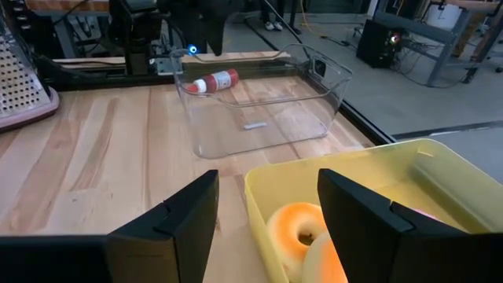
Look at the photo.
Would the gripper still be short of the orange doughnut at 299,231 after advancing 20 centimeters in the direction it points?
Answer:
nope
Where does the orange doughnut at 299,231 sit, left or right, with respect to the gripper?
Answer:
right
